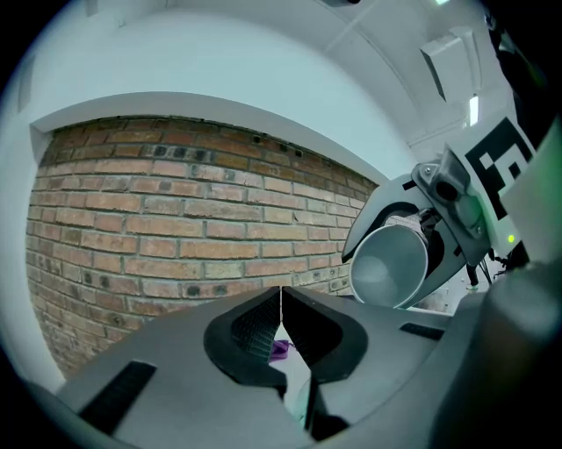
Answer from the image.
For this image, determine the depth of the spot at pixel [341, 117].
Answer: About 52cm from the camera.
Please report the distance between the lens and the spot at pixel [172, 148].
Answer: 32cm or so.
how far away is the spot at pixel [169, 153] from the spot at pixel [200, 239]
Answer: Just about 30cm.
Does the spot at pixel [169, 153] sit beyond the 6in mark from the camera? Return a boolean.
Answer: true
